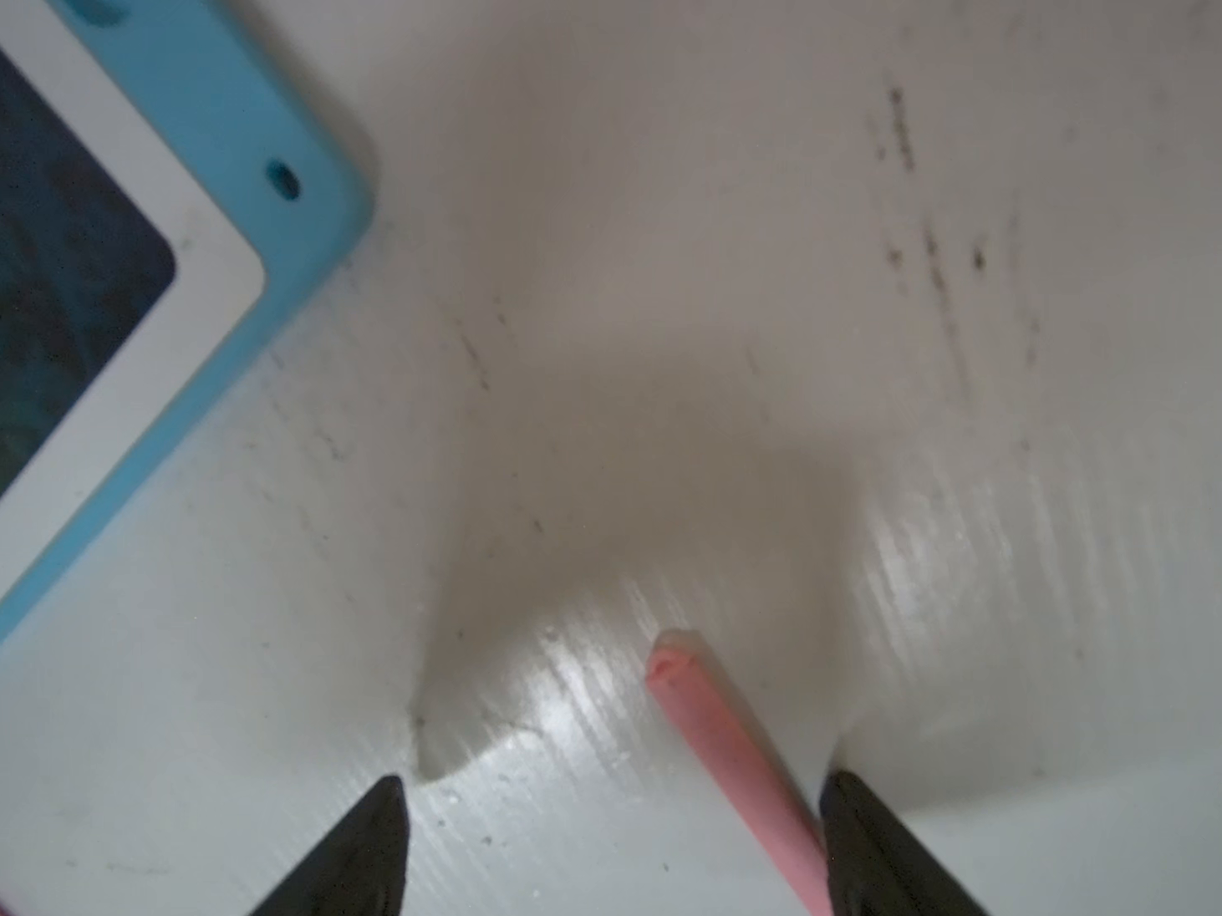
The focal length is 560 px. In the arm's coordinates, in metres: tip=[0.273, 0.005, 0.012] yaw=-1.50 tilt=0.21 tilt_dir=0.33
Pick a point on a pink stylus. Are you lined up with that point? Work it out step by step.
Pink stylus: pixel (734, 745)
Going straight down, the gripper lands at: (608, 800)
Gap right in the image ~ 0.021 m
Gap up in the image ~ 0.012 m
Image right, in the arm's axes = (cos(yaw), sin(yaw)) = (cos(-1.50), sin(-1.50)) = (0.071, -0.997)
Image up, in the arm's axes = (-sin(yaw), cos(yaw)) = (0.997, 0.071)
Move = gap right * image right + gap up * image up = 0.021 * (0.071, -0.997) + 0.012 * (0.997, 0.071) = (0.013, -0.020) m
Goal = tip + move = (0.273, 0.005) + (0.013, -0.020) = (0.286, -0.015) m
Distance to move = sqrt(0.013**2 + (-0.020)**2) = 0.024 m
Lined up (within 0.02 m)? 0.024 >= 0.02, so no
